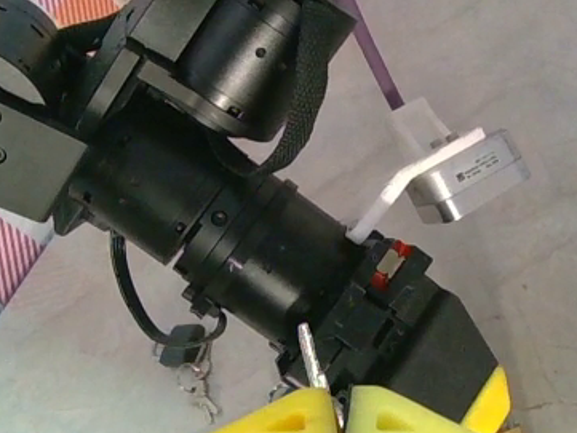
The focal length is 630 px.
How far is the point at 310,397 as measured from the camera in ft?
0.287

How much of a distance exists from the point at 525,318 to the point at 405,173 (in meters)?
0.120

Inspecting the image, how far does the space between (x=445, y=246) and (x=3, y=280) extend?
24.78 inches

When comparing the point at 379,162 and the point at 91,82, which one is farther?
the point at 379,162

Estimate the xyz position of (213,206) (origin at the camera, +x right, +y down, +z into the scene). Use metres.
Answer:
(-0.027, -0.004, 0.233)

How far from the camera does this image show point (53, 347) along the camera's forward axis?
0.624 m

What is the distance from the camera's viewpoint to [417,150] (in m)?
0.259

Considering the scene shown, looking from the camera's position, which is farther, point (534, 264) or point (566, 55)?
point (566, 55)

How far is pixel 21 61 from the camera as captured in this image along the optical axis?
7.83 inches

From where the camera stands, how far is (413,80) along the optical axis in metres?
0.509

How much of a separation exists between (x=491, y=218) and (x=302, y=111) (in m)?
0.192

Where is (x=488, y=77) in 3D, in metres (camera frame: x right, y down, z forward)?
(0.147, -0.102, 0.449)

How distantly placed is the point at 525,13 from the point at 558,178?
177mm

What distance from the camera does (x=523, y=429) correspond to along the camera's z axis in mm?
284

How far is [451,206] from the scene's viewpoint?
0.249 m

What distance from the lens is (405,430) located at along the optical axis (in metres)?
0.078

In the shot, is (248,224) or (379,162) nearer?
(248,224)
